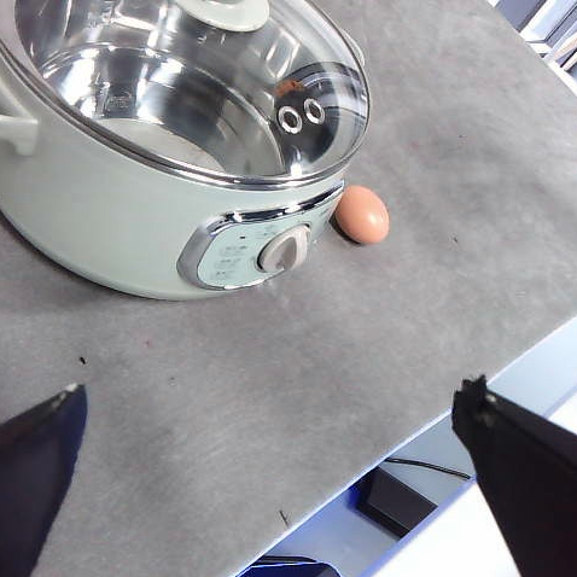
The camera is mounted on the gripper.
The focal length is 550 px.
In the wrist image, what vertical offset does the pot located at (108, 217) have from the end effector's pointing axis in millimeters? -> Up 4mm
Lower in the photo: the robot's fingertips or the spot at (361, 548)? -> The spot at (361, 548)
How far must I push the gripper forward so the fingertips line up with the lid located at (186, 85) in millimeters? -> Roughly 355mm
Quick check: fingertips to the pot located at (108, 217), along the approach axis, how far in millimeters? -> Roughly 178mm
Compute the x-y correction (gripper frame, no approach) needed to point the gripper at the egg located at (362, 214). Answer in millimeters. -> Right 79mm, down 35mm
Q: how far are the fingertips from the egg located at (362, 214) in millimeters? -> Roughly 372mm
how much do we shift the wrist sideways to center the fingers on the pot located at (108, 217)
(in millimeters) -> Left 90mm
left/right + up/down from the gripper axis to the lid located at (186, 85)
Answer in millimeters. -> Left 69mm, up 72mm
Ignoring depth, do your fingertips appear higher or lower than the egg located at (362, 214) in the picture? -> Lower
